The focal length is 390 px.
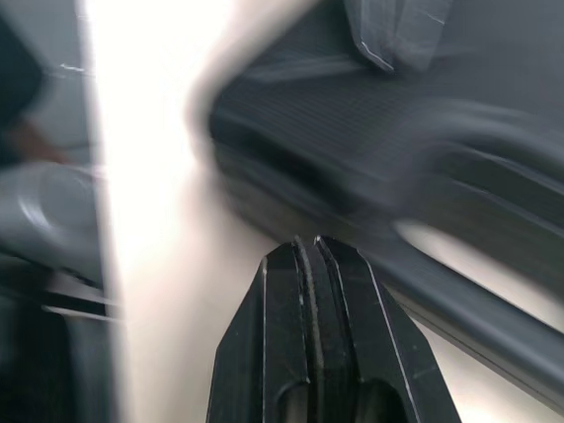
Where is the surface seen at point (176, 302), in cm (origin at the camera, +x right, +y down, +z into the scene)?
(-3.8, 3.2, 13.8)

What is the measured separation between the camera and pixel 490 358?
90 millimetres

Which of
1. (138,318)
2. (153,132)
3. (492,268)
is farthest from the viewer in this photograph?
(153,132)

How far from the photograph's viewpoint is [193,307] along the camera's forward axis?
0.136 metres

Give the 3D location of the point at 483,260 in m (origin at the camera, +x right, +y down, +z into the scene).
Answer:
(0.059, 0.014, 0.113)

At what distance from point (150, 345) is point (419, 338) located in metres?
0.100

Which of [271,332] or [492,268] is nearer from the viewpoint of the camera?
[271,332]

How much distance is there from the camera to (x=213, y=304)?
5.31 inches

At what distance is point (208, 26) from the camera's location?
221mm

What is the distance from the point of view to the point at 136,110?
0.628 ft

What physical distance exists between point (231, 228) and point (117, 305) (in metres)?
0.050

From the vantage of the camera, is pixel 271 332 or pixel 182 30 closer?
pixel 271 332

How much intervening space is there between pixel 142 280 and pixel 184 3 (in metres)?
0.178

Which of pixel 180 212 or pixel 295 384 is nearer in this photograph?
pixel 295 384

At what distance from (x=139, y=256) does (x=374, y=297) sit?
10.7 cm

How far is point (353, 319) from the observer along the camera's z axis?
6.3 centimetres

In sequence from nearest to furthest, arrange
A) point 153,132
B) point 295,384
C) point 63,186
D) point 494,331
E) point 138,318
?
point 295,384 < point 494,331 < point 138,318 < point 153,132 < point 63,186

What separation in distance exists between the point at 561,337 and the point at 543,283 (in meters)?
0.029

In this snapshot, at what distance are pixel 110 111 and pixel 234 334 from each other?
0.165m

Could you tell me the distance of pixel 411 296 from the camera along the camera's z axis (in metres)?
0.095

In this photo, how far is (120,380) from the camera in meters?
0.127

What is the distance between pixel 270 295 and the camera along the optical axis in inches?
2.66

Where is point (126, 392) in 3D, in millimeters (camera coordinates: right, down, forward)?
(-50, 59, 125)
